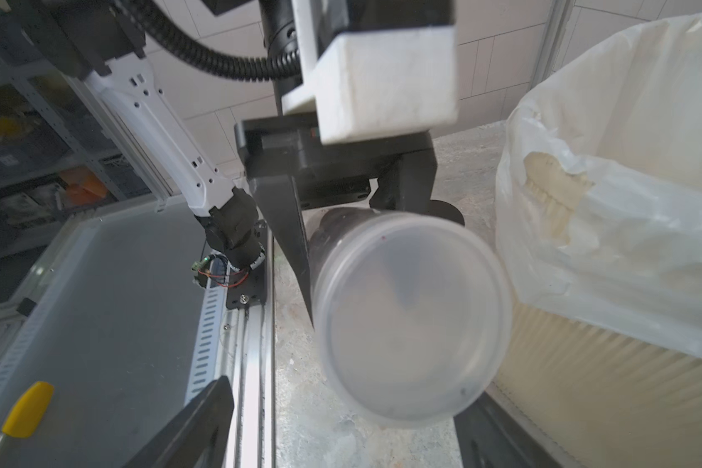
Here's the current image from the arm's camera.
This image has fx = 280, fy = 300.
Give the fingertip-relative position of the liner at (644, 250), gripper frame. [cm] Round it.

Right 13 cm, up 3 cm, forward 4 cm.

